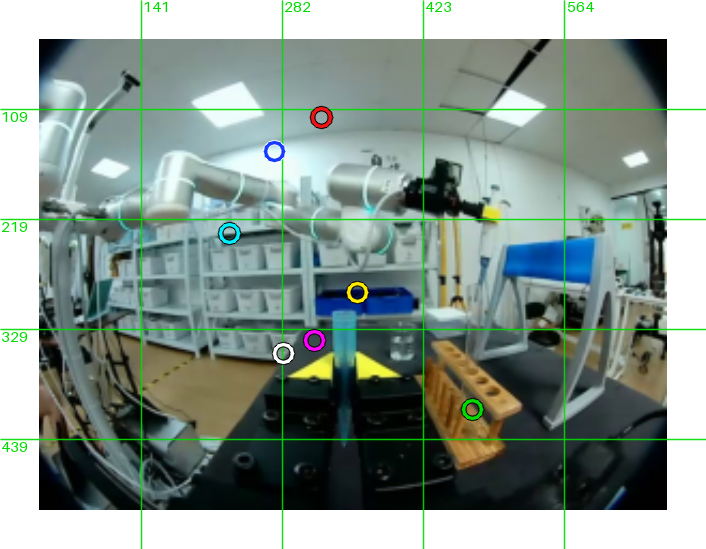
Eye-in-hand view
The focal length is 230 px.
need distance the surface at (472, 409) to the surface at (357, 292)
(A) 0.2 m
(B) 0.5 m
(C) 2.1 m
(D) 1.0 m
(C) 2.1 m
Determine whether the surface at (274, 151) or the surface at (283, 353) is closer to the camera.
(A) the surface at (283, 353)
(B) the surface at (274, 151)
(A) the surface at (283, 353)
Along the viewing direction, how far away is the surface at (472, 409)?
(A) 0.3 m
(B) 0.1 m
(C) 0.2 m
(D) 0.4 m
(A) 0.3 m
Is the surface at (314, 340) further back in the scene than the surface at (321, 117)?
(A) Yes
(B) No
(B) No
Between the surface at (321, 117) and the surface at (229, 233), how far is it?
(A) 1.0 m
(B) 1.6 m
(B) 1.6 m
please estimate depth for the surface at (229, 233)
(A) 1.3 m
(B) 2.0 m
(B) 2.0 m
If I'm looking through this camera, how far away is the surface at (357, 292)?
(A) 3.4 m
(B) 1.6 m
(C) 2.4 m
(C) 2.4 m
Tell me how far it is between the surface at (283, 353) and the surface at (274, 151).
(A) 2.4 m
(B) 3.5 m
(A) 2.4 m
